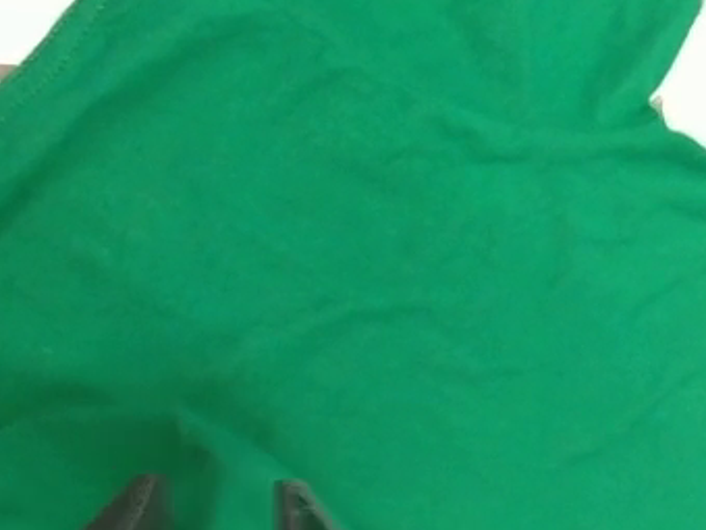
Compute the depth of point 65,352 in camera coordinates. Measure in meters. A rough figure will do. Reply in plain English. It's about 0.24 metres away.
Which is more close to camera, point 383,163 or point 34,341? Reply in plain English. Point 34,341 is closer to the camera.
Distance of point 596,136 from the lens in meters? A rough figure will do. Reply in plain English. I'd estimate 0.33 metres.
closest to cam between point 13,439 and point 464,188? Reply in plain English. Looks like point 13,439.
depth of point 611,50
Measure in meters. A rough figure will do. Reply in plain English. Its depth is about 0.34 metres.
